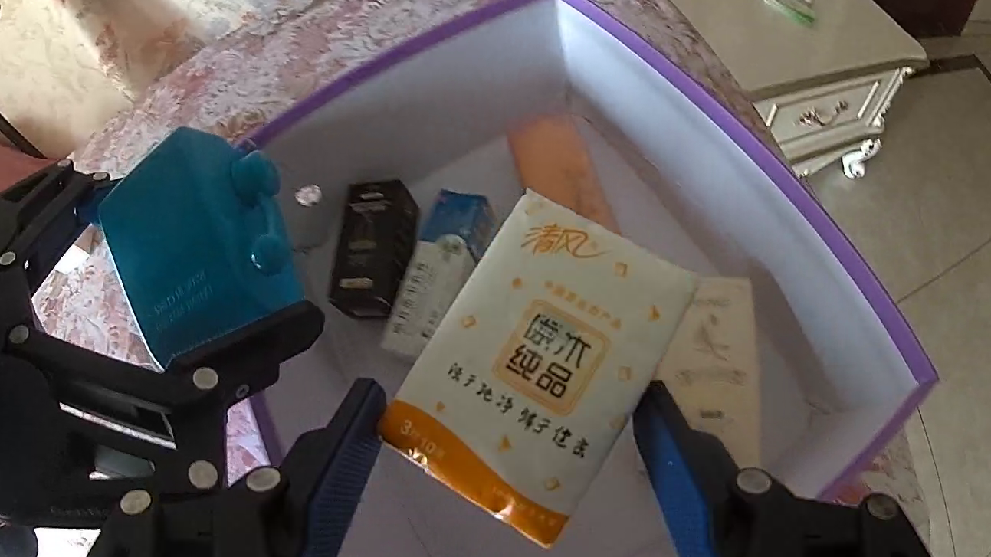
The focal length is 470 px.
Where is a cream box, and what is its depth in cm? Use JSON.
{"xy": [718, 375], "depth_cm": 19.8}
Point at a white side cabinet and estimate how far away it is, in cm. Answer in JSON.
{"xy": [833, 53], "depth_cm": 62.4}
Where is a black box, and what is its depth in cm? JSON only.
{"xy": [373, 260], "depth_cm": 26.8}
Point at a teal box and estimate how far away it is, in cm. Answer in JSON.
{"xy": [197, 237], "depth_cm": 11.8}
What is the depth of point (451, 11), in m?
0.43
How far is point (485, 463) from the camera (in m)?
0.10
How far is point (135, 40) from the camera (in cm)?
60.0
